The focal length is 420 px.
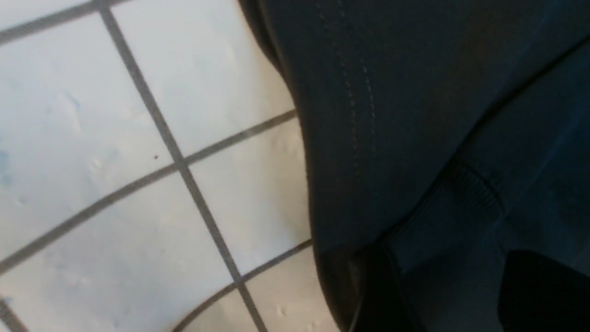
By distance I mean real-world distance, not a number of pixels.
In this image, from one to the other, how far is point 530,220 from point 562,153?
2.7cm

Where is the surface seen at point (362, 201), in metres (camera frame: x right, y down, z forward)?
(0.019, 0.009, 0.119)

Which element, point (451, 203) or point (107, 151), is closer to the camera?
point (107, 151)

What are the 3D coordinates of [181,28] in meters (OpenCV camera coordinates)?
(-0.026, -0.032, 0.095)

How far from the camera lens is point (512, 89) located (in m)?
0.137

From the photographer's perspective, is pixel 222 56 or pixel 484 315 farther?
pixel 484 315

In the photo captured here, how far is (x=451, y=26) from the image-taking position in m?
0.120

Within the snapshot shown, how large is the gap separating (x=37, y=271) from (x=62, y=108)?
1.55 inches

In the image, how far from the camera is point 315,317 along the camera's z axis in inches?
5.35

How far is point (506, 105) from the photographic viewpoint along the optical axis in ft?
0.444

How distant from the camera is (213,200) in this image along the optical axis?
0.110 meters

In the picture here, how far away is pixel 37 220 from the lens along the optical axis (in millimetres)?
95

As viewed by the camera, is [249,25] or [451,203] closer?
[249,25]

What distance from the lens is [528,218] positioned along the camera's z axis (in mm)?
145

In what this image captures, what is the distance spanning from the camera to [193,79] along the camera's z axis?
9.9cm

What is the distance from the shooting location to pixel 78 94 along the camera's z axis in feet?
0.297

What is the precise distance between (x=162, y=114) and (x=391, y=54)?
62mm

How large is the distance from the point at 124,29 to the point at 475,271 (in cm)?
12.7

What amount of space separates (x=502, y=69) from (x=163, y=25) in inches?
3.90

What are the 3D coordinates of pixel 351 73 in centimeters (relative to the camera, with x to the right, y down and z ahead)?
(1.4, -2.6, 11.0)

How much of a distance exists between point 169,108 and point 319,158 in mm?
40
